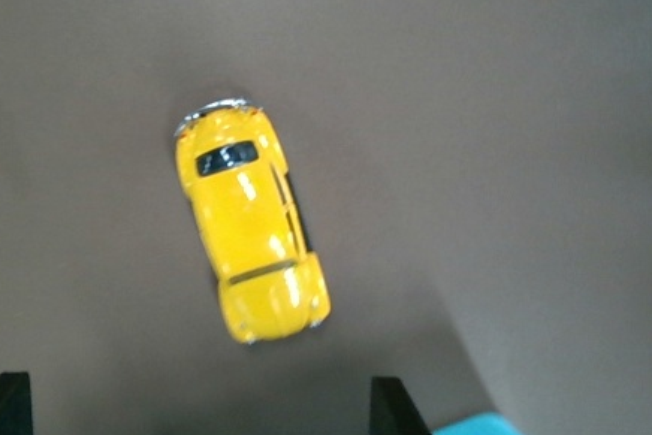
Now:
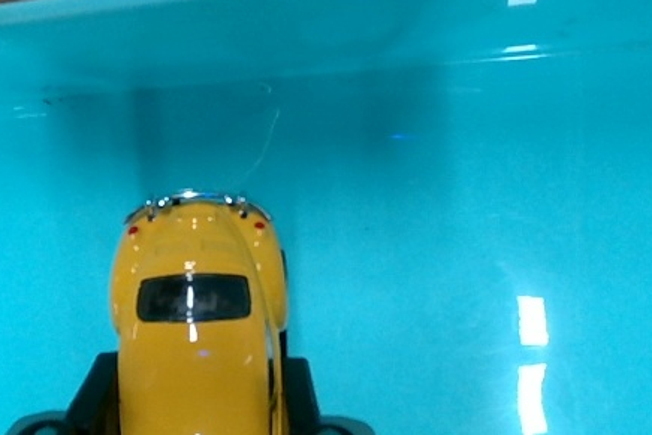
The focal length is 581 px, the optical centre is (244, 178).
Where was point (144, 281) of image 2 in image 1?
moved
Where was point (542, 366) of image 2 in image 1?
out of view
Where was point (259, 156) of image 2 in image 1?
out of view
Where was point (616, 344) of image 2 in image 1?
out of view
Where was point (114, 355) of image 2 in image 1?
on the gripper
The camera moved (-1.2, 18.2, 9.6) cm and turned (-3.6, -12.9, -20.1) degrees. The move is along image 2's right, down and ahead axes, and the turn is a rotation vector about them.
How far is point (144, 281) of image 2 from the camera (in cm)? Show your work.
Match in image 1: it moved, so can't triangulate
Depth ≈ 14.4 cm
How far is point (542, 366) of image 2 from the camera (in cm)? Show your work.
Match in image 1: out of view, so can't triangulate
Depth ≈ 18.6 cm
